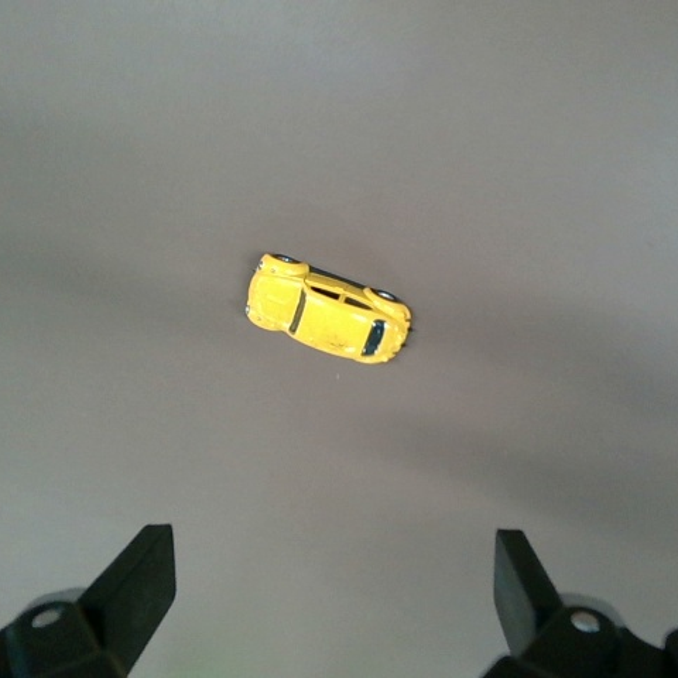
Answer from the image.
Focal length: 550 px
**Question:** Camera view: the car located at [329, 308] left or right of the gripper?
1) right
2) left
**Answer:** 2) left

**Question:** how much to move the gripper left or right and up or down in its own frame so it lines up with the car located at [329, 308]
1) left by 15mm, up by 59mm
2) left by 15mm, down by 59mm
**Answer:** 1) left by 15mm, up by 59mm

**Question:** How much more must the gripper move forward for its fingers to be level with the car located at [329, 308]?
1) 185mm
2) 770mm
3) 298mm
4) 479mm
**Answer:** 1) 185mm

